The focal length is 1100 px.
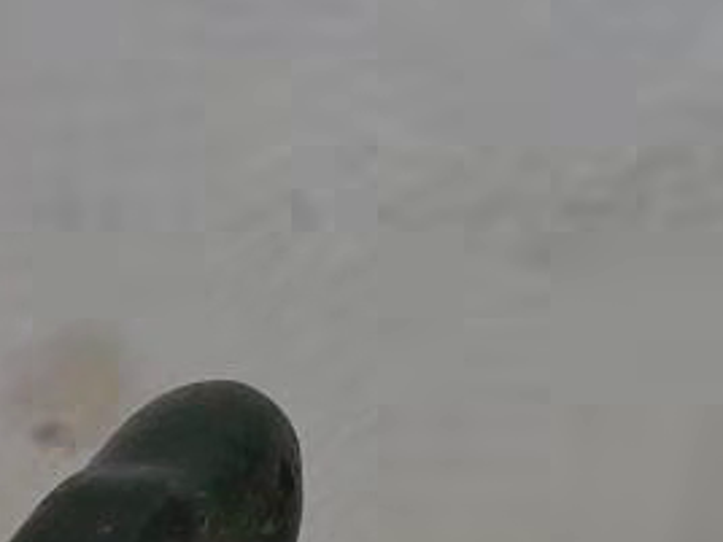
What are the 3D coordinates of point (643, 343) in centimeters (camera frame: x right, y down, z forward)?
(5.4, 1.4, 20.5)

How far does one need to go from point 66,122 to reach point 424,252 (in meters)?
0.07

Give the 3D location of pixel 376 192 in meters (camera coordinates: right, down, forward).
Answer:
(0.003, -0.014, 0.204)

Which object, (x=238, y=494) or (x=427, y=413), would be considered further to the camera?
(x=427, y=413)

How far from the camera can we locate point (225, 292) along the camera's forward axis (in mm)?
214

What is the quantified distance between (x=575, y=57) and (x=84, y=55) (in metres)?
0.09

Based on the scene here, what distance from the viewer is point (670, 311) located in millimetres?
203

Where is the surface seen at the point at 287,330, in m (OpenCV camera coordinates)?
(-0.014, 0.012, 0.215)

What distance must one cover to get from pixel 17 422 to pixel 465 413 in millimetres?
88

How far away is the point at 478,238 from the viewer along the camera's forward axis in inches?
8.01

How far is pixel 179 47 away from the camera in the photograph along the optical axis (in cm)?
20.0

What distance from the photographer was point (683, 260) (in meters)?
0.20

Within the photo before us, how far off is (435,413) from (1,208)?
0.288 feet

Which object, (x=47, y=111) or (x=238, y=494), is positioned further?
(x=47, y=111)

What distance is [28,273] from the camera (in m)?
0.22

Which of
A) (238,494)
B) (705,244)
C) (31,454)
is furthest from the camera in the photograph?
(31,454)

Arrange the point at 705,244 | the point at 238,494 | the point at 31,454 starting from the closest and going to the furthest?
the point at 238,494, the point at 705,244, the point at 31,454

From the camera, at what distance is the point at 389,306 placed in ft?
0.69

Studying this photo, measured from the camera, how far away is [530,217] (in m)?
0.20

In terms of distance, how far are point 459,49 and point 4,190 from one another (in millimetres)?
86

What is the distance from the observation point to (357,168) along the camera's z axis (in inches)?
7.98
